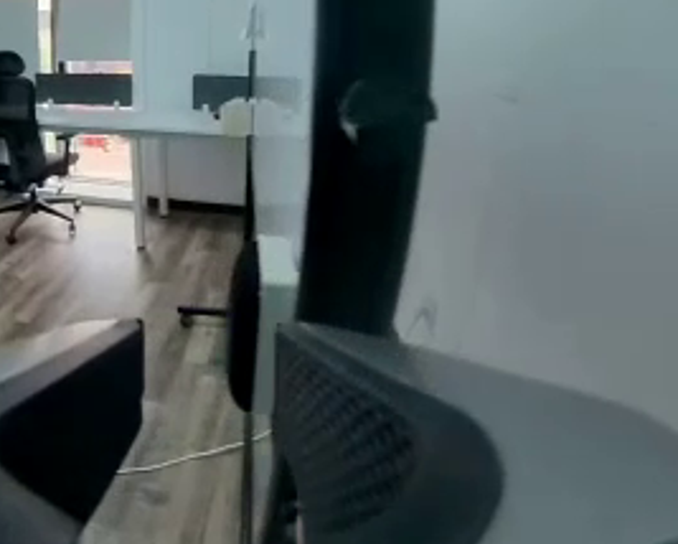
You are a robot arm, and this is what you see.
Prompt: what is distance of the spot at pixel column 242, row 92 to the camera
Answer in m. Answer in a sentence.
Response: The distance from the camera to the spot at pixel column 242, row 92 is 2.1 m.

Prompt: what is distance of the spot at pixel column 90, row 278 to the camera
Answer in m. Answer in a sentence.
Response: The distance from the camera to the spot at pixel column 90, row 278 is 1.7 m.

Prompt: what is distance of the spot at pixel column 31, row 136 to the camera
Answer in m. Answer in a sentence.
Response: The distance from the camera to the spot at pixel column 31, row 136 is 1.5 m.

Prompt: what is distance of the spot at pixel column 72, row 113 to the camera
Answer in m. Answer in a sentence.
Response: The distance from the camera to the spot at pixel column 72, row 113 is 1.8 m.

Prompt: what is distance of the spot at pixel column 212, row 3 to the camera
Answer in m. Answer in a sentence.
Response: The distance from the camera to the spot at pixel column 212, row 3 is 1.9 m.

Prompt: what is distance of the spot at pixel column 181, row 242 to the camera
Answer in m. Answer in a sentence.
Response: The distance from the camera to the spot at pixel column 181, row 242 is 2.2 m.

Prompt: In this picture, how far from the camera is the spot at pixel column 118, row 146? Answer in m. Answer in a sentence.
Response: The image puts the spot at pixel column 118, row 146 at a depth of 2.5 m.

Prompt: How far off is the spot at pixel column 31, row 136 from the spot at pixel column 212, row 3? Answer in m. Answer in a sentence.
Response: The straight-line distance between the spot at pixel column 212, row 3 and the spot at pixel column 31, row 136 is 1.4 m.

